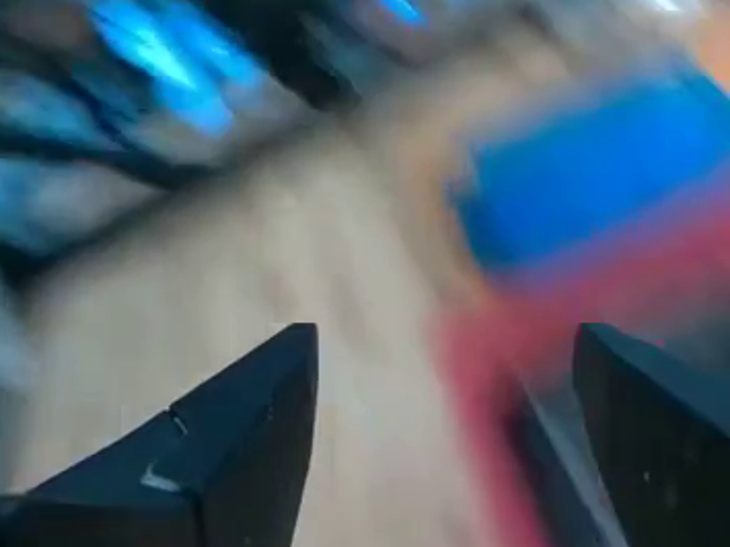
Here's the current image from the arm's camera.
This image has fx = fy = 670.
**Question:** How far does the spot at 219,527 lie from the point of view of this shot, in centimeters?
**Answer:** 6.4

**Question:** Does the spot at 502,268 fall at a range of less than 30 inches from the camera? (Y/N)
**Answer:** Y

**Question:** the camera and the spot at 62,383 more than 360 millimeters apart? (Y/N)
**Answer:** Y

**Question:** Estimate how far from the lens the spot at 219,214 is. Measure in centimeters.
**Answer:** 53.7

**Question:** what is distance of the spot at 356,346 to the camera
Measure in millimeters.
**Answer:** 410

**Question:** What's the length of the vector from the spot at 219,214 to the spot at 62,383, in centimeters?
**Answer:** 17.0

